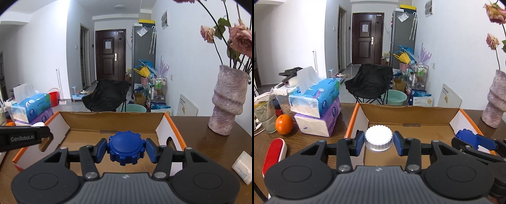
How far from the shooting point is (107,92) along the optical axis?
1.600 m

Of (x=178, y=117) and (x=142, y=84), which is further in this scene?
(x=142, y=84)

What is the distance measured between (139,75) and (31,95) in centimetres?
261.8

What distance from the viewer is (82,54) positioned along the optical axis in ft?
10.203

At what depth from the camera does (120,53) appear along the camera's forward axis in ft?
13.313

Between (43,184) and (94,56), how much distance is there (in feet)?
15.689

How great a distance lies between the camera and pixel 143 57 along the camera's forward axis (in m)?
2.581

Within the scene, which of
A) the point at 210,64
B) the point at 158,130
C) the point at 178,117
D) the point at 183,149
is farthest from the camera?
the point at 210,64

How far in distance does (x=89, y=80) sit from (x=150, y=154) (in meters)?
3.947

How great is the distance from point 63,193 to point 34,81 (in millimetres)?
3425

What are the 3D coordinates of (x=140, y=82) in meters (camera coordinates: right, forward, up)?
(0.336, 2.773, 0.760)

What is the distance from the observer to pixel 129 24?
3443 millimetres

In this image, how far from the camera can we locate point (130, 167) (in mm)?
241

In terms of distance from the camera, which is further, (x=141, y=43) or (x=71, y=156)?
(x=141, y=43)

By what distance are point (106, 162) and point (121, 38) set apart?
181.19 inches

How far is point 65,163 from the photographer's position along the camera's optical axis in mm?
65

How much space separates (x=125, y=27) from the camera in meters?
3.520

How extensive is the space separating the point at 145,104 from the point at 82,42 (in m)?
2.792

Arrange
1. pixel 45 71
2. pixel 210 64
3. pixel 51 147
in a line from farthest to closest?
pixel 45 71, pixel 210 64, pixel 51 147

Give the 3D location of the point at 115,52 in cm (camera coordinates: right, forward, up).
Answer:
(-43.3, 403.7, 235.2)

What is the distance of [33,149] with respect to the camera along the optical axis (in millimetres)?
192

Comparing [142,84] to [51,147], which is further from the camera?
[142,84]

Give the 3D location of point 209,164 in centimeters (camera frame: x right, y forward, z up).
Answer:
(5.4, 5.6, -3.3)
